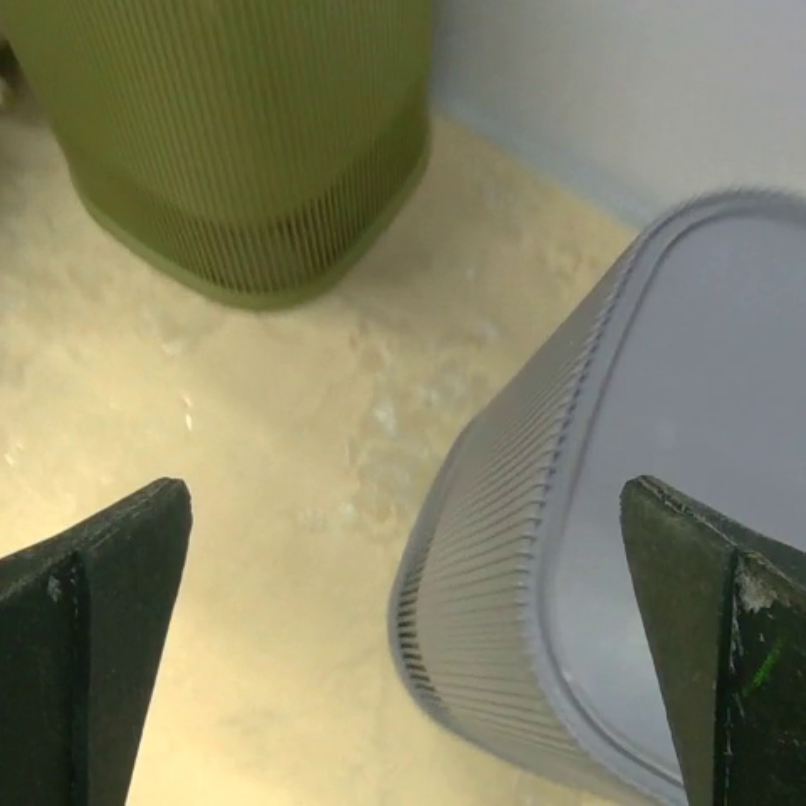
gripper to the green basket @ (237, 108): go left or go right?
left
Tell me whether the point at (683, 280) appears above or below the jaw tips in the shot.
above
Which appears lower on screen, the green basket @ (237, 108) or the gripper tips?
the gripper tips
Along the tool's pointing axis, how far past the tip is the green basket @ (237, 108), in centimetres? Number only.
26.0
